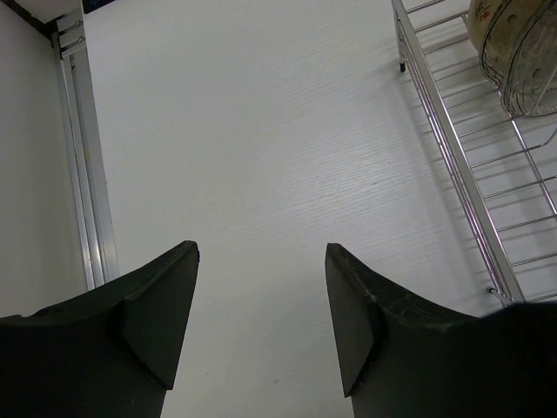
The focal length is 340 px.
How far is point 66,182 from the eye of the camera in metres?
0.48

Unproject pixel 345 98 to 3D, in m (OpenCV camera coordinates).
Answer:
(0.079, -0.122, 0.367)

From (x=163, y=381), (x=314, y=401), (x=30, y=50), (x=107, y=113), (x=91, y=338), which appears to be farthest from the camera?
(x=30, y=50)

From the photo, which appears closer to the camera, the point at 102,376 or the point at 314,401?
the point at 102,376

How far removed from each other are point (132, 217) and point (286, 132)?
208 millimetres

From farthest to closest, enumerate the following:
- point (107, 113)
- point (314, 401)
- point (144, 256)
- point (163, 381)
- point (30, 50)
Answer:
point (30, 50) > point (107, 113) > point (144, 256) > point (314, 401) > point (163, 381)

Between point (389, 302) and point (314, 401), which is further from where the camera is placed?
point (314, 401)

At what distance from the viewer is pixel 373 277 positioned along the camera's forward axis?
10.1cm

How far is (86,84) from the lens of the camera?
0.48 metres

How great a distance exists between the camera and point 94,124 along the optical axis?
0.47 m

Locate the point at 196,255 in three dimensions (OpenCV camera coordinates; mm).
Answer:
(-33, 19, 150)

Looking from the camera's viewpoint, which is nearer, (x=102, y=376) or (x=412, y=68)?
(x=102, y=376)

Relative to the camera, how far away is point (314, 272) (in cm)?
34.4

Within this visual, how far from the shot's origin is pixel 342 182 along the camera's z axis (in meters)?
0.35

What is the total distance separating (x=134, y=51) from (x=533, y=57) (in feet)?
1.43

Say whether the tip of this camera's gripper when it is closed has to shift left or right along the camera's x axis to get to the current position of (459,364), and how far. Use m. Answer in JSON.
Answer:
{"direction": "right", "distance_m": 0.032}

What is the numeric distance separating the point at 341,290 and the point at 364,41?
0.35 meters

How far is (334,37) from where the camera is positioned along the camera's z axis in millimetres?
382

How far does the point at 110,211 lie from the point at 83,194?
7.6 cm

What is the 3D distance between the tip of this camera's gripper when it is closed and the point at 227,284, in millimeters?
228

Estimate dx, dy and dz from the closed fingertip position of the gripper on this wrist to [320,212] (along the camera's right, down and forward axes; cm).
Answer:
(5.6, -1.6, 20.3)

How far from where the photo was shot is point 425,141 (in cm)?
34.0

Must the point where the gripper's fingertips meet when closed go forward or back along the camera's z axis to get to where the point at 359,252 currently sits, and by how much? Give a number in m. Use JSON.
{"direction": "forward", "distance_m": 0.187}

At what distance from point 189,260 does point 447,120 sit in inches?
7.74

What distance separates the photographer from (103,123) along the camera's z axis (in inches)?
17.47

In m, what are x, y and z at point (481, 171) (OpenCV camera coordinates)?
(0.199, -0.039, 0.322)

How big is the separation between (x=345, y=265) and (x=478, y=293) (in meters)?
0.26
